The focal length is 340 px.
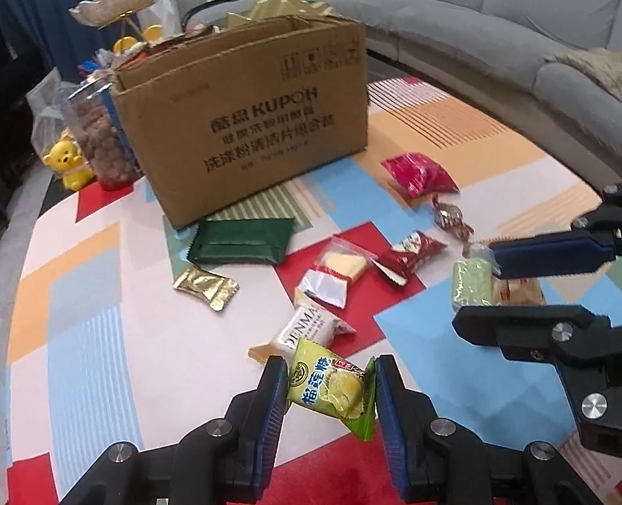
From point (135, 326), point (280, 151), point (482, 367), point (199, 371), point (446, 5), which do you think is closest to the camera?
point (482, 367)

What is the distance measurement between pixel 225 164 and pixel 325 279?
14.2 cm

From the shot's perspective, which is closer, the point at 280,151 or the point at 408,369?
the point at 408,369

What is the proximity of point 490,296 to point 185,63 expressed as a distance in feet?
1.269

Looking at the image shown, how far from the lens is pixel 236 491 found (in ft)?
0.202

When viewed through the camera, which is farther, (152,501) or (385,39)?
(385,39)

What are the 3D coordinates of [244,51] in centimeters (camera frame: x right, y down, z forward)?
(-5.5, -16.2, 23.3)

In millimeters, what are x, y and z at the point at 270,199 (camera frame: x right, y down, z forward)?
(-41, -53, 336)

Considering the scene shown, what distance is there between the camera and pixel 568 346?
0.233 ft

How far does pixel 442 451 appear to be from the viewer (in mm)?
66

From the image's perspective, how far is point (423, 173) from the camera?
290mm

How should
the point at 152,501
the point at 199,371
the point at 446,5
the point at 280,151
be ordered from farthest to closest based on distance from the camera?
the point at 446,5, the point at 280,151, the point at 199,371, the point at 152,501

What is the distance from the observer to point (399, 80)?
0.517 m

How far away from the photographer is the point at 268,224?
301 millimetres

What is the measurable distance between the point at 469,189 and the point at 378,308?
0.572 ft

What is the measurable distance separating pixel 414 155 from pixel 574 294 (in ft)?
0.647

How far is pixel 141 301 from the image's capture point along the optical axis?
27.2 cm

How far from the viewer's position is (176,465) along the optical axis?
0.195 ft

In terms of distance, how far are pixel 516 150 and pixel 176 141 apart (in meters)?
0.392

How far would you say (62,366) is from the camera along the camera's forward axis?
0.235m

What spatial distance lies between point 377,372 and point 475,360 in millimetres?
136

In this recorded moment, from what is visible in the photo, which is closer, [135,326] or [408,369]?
[408,369]

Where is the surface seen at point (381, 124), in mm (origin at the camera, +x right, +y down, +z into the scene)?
(90, -171, 418)
